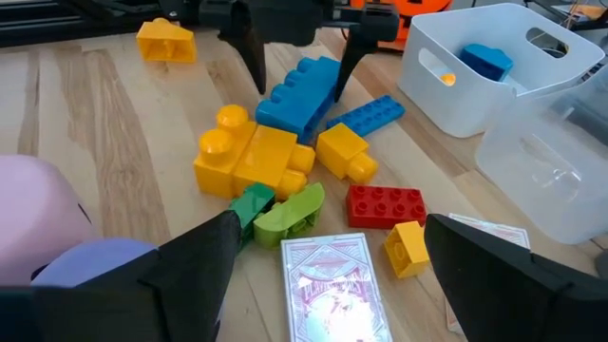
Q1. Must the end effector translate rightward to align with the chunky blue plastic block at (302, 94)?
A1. Nope.

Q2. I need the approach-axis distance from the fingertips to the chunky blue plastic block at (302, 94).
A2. Roughly 23.5 centimetres.

